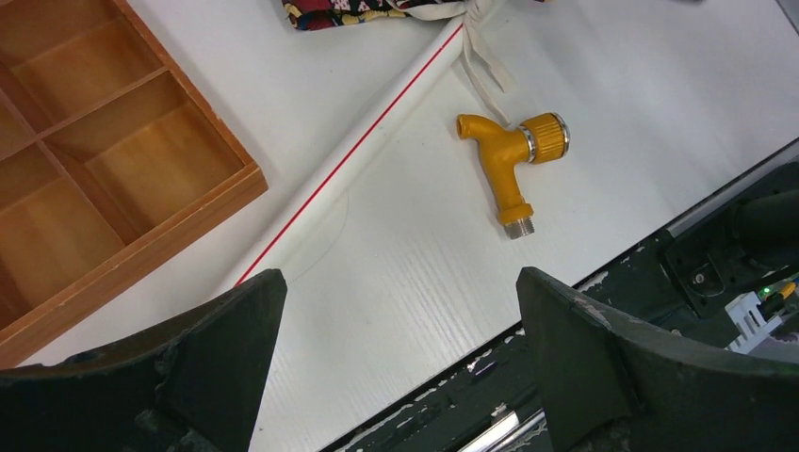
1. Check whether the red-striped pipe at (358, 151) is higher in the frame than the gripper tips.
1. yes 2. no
1.
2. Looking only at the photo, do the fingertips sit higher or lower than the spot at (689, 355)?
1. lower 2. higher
2.
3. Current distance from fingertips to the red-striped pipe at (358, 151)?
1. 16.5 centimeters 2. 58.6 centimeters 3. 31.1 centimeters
1.
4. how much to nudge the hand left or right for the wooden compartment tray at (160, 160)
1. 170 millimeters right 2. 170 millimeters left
2.
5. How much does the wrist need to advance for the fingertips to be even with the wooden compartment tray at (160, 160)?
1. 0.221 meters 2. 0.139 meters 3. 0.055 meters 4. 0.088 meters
2.
